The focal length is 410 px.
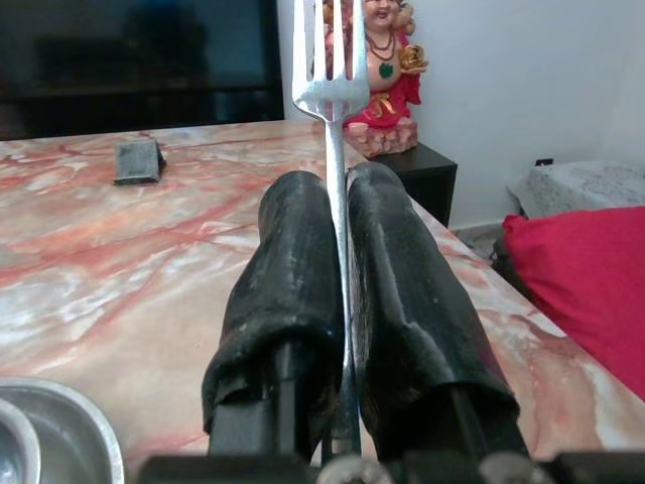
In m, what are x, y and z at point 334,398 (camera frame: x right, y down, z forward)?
(0.003, 0.031, 0.077)

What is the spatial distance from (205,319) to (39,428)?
0.14m

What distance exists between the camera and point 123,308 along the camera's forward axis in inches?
13.32

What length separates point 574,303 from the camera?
58.5 cm

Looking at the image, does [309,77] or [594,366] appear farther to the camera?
[594,366]

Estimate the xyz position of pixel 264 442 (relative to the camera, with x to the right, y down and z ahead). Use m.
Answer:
(-0.009, 0.033, 0.063)

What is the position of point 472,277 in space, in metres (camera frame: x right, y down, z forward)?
(0.143, 0.039, 0.374)

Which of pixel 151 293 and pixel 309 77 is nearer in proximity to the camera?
pixel 309 77

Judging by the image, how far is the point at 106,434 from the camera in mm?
208

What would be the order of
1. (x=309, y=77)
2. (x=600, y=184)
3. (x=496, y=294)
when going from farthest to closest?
(x=600, y=184) → (x=496, y=294) → (x=309, y=77)

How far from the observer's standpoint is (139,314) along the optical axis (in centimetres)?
33.2

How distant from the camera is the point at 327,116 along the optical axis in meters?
0.12

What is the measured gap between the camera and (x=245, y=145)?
74.2 cm

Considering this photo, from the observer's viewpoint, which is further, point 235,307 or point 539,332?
point 539,332

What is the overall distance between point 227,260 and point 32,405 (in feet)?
0.69

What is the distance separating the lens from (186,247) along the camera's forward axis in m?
0.42

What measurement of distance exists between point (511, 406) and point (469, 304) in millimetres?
18

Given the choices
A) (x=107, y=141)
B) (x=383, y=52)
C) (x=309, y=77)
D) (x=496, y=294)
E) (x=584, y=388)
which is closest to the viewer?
(x=309, y=77)

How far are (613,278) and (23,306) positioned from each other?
0.72 metres

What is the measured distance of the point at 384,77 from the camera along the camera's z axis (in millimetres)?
1135

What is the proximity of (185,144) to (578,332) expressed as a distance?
28.28 inches

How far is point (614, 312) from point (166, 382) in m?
0.59

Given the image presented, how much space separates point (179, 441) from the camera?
0.765ft
